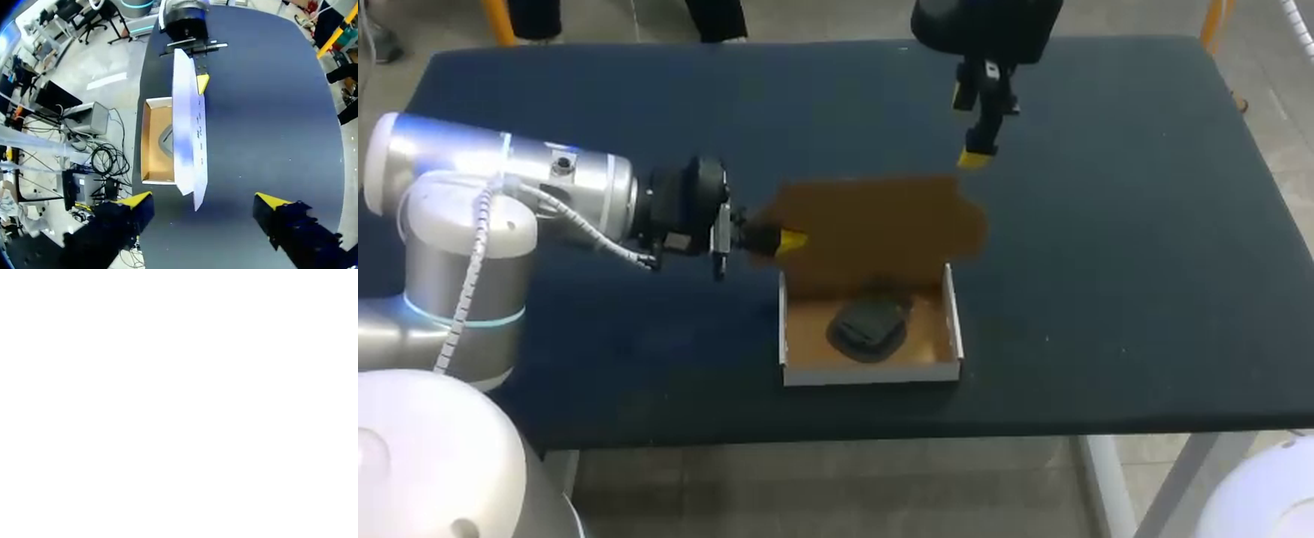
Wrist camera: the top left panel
- How far away does the lid at <190, 128> sit from the point where this was shot? Answer in a sentence.
- The camera is 0.178 m from the lid at <190, 128>.
- What distance separates point <192, 170> from the lid at <190, 128>? Tell me briefly.
- Just about 0.052 m.
- Estimate how far point <249, 91> lies from point <128, 211> in the physical scene. Tell me briefly.
- Around 0.400 m, point to point.
- Checking: how far is point <192, 170> from my camera right now? Tell me briefly.
- 0.174 m from the camera.
- camera to point <141, 223> distance pls
Answer in a sentence.
- I'd estimate 0.092 m.
- Depth to point <249, 91>, please. Answer in a sentence.
- I'd say 0.363 m.
- how far point <141, 223> from point <210, 182>
Tell me briefly.
- Looks like 0.262 m.
